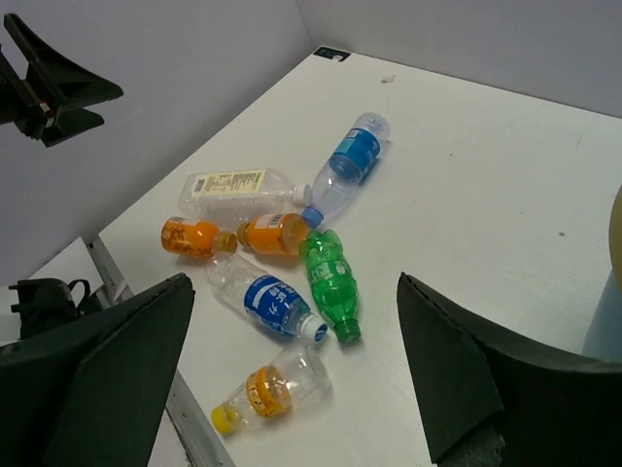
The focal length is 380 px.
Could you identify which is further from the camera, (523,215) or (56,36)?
(56,36)

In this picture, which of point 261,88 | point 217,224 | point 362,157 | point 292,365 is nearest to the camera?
point 292,365

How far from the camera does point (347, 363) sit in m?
0.47

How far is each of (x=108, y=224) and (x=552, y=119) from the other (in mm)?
896

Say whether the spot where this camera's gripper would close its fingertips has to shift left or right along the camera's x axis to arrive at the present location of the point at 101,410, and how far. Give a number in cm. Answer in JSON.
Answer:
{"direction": "left", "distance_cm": 4.1}

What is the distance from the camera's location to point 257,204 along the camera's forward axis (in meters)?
0.61

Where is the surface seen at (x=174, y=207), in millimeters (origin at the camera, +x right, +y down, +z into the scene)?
(-283, -65, 785)

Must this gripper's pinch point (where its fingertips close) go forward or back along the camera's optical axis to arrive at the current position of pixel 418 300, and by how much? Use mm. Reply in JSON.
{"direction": "back", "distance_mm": 29}

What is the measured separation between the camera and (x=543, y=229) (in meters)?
0.49

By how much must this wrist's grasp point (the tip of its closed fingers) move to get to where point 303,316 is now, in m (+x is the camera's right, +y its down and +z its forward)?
(-0.003, 0.082, 0.338)

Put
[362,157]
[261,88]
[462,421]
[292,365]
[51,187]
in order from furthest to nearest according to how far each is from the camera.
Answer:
[261,88] > [51,187] > [362,157] > [292,365] > [462,421]

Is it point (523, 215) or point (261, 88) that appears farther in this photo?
point (261, 88)

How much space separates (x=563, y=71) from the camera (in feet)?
1.83

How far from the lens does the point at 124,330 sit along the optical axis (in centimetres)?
9.4

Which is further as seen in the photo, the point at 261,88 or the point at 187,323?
the point at 261,88

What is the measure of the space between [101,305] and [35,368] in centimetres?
73.0

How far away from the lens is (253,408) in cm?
45.6

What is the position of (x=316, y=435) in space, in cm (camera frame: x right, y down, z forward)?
(0.6, 22.6, 43.7)

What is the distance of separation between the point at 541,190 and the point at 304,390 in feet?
1.36

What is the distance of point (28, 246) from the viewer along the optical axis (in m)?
0.79

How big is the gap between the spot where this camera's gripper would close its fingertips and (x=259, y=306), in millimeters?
360

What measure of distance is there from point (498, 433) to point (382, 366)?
1.336 ft

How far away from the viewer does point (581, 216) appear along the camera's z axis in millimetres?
479

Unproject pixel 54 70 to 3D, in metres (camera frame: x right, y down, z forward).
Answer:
(-0.283, -0.186, 0.415)

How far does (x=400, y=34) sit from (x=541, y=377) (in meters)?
0.82

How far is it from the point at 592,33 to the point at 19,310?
84.4 cm

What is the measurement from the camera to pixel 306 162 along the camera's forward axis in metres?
0.72
